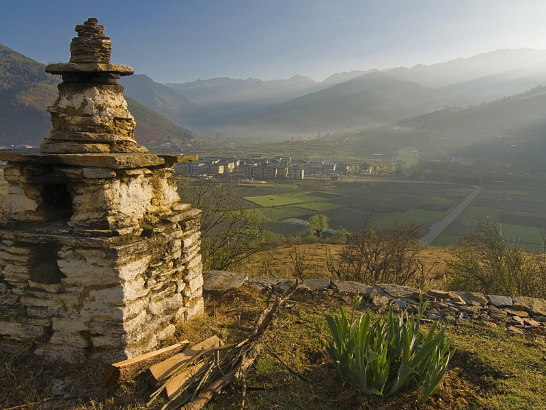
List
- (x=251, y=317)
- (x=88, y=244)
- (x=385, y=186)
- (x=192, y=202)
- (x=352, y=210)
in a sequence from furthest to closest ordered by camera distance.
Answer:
(x=385, y=186)
(x=352, y=210)
(x=192, y=202)
(x=251, y=317)
(x=88, y=244)

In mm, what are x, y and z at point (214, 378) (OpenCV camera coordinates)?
(-603, 1786, 3453)

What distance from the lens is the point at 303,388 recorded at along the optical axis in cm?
350

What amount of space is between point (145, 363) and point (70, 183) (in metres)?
2.04

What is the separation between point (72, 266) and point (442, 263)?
1632 cm

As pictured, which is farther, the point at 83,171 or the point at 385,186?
the point at 385,186

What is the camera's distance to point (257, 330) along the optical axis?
4.19 metres

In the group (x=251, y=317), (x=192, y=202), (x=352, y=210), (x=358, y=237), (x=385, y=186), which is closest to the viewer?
(x=251, y=317)

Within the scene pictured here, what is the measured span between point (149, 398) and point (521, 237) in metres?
29.4

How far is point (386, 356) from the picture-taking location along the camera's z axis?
10.7 ft

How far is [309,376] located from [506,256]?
9.62 metres

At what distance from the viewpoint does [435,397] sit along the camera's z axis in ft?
11.1

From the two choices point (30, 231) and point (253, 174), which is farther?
point (253, 174)

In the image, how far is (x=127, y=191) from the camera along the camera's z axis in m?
3.69

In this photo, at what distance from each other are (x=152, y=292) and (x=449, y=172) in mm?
64561

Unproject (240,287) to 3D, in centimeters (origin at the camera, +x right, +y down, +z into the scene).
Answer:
(-59, 149, 607)

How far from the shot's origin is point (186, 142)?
250 feet

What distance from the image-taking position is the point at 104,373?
339 cm

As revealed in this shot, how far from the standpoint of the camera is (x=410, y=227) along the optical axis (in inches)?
674

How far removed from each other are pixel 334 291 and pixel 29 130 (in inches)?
2199

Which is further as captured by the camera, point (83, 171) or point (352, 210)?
point (352, 210)

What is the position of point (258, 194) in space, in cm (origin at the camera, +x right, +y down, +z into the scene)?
(-167, -129, 3909)

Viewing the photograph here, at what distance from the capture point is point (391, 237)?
1334 cm
